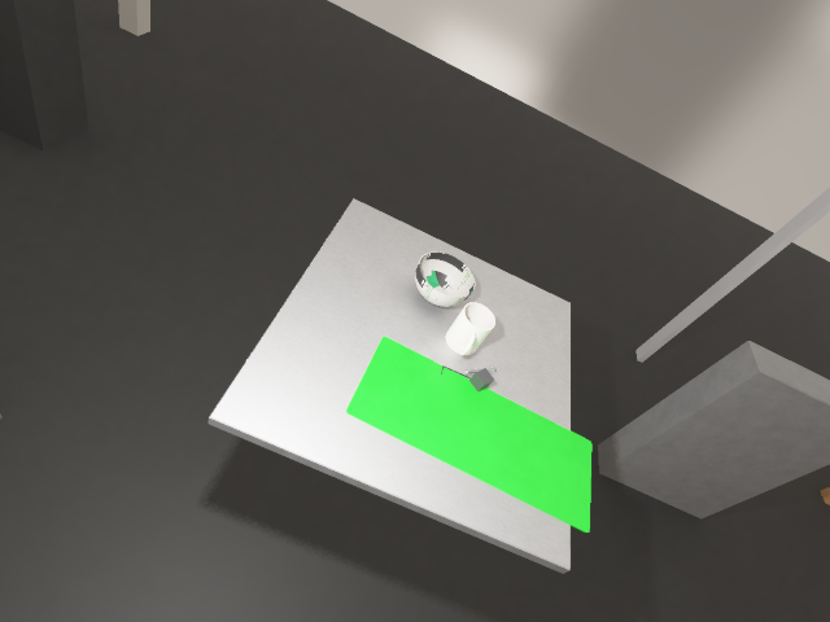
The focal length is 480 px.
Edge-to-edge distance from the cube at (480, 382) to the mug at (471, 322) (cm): 4.6
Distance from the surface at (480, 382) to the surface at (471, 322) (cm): 16.6
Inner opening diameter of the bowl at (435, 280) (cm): 14.7
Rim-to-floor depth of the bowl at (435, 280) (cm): 7.2
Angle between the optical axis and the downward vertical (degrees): 46
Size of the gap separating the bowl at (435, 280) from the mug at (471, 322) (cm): 3.5
